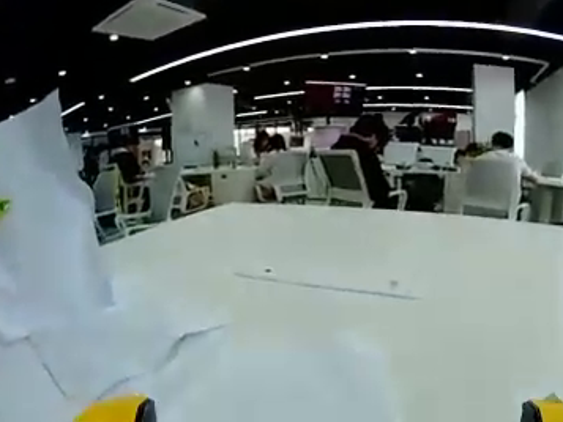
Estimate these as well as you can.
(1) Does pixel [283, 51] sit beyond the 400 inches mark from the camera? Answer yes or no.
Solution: no
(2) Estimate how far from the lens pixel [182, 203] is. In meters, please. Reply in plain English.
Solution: In camera coordinates, pixel [182, 203] has a depth of 3.509 meters.
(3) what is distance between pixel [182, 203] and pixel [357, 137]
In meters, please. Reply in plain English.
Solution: The real-world distance between pixel [182, 203] and pixel [357, 137] is approximately 2.104 meters.
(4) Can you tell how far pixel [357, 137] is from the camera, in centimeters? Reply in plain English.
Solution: From the lens, pixel [357, 137] is about 218.5 centimeters away.
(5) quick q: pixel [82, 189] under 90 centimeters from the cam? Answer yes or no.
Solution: yes
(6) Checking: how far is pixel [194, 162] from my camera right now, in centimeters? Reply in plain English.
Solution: Along the camera's viewing axis, pixel [194, 162] is 568.3 centimeters out.
